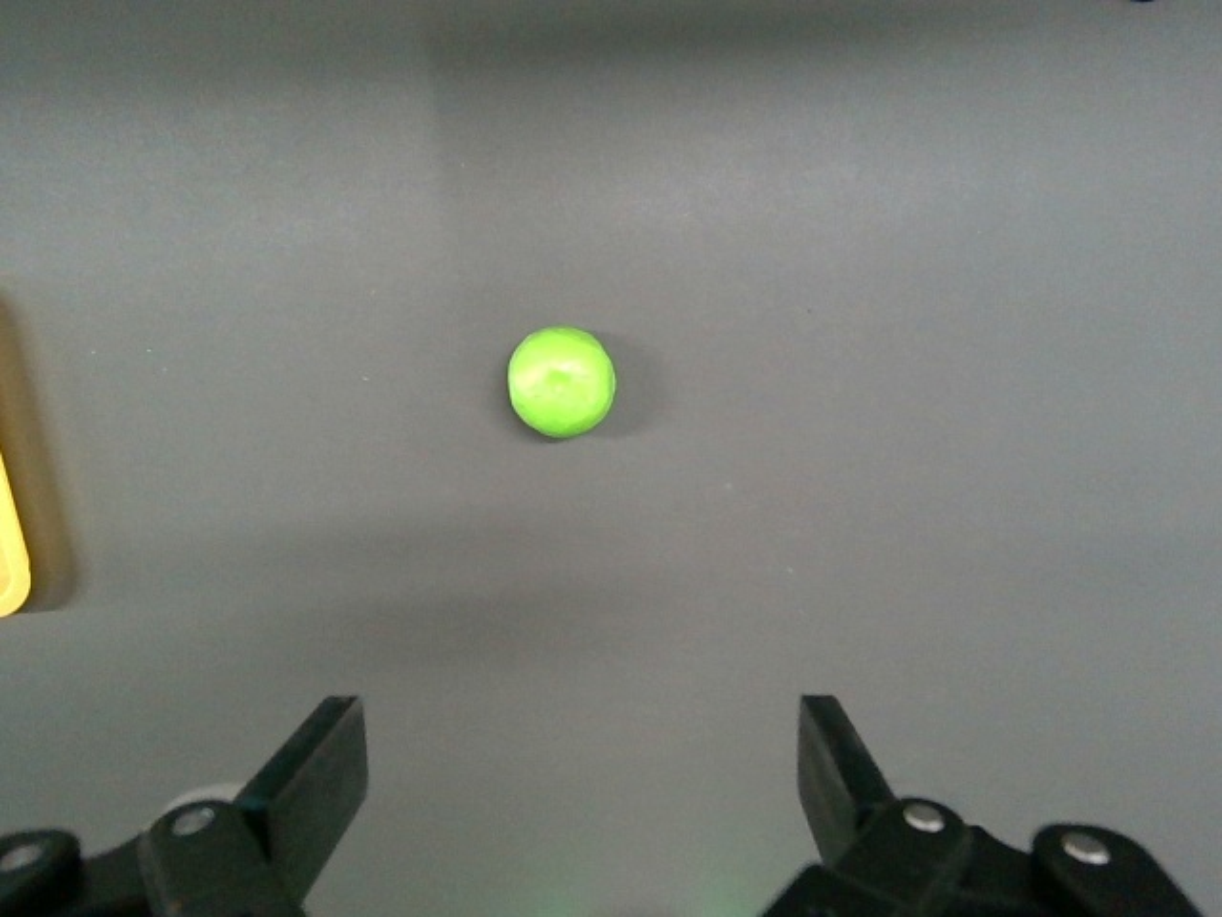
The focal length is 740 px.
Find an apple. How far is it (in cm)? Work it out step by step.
Location: (562, 379)
Edges: (506, 383), (617, 383)
Size in the image = 617 - 506 = 111 px
Physical size ≈ 7.6 cm
Distance = focal length × physical size / size in the image = 740 × 7.6 / 111 = 50.7 cm
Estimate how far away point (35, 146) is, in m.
0.528
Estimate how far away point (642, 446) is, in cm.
57.4
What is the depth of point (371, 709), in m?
0.624
